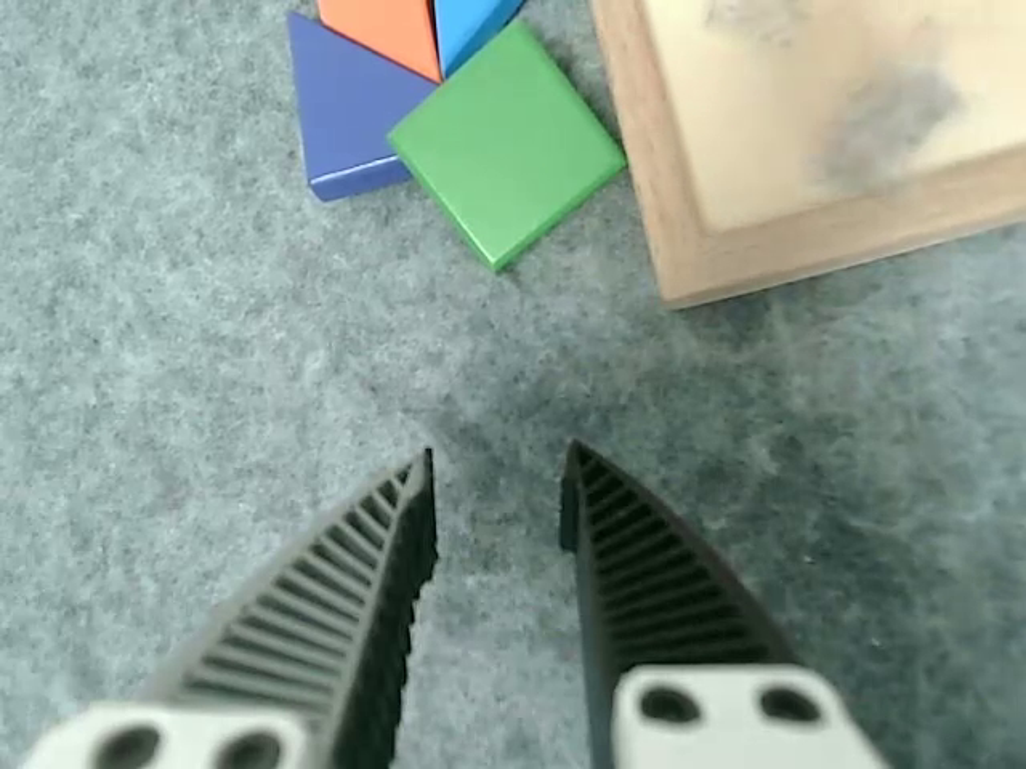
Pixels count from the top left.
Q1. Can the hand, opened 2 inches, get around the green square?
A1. yes

